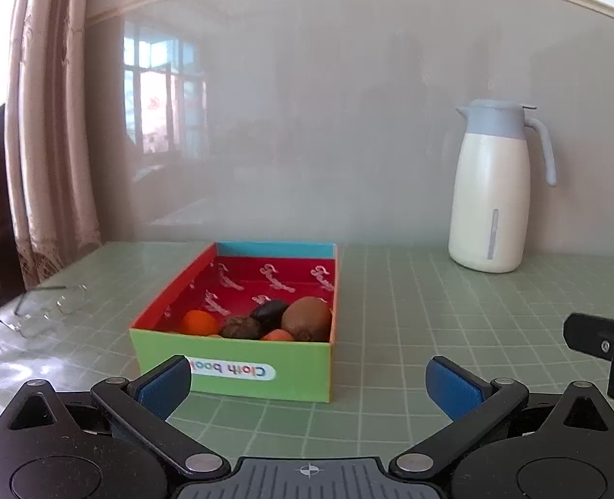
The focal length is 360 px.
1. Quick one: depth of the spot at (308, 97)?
61 cm
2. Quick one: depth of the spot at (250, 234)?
70 cm
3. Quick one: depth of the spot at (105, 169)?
72 cm
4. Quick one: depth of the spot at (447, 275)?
51 cm
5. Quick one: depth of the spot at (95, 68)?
65 cm
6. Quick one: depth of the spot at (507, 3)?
47 cm
